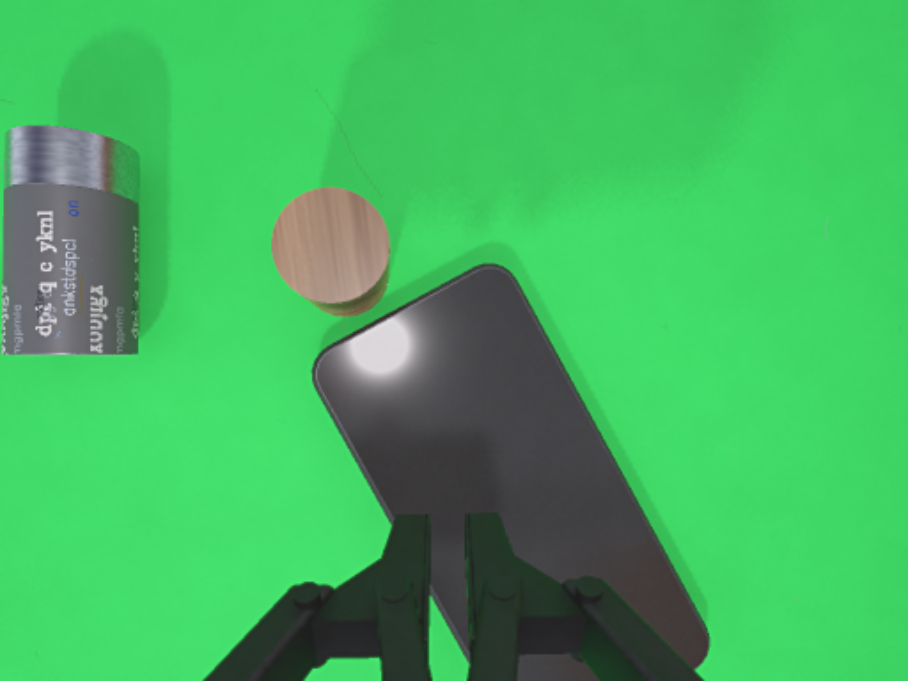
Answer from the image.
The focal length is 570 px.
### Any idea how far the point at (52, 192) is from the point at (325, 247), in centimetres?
7.6

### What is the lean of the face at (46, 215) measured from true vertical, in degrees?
85

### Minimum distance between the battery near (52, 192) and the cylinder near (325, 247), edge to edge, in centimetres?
4.5

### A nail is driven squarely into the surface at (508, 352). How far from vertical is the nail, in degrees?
0

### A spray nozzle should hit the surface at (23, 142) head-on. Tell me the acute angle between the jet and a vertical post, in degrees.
18

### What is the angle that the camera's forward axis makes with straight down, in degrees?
7

